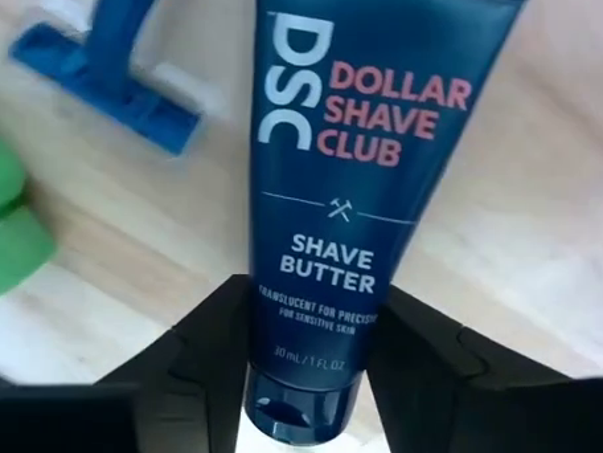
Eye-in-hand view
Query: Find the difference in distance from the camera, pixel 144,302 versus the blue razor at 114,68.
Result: 0.041 meters.
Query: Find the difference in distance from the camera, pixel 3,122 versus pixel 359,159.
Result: 0.023 meters.
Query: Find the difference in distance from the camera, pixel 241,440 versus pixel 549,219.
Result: 0.057 meters.
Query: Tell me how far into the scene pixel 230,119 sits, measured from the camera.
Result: 0.092 meters.
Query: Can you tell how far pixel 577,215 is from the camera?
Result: 0.095 meters.
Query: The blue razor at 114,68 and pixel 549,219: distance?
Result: 0.096 meters.
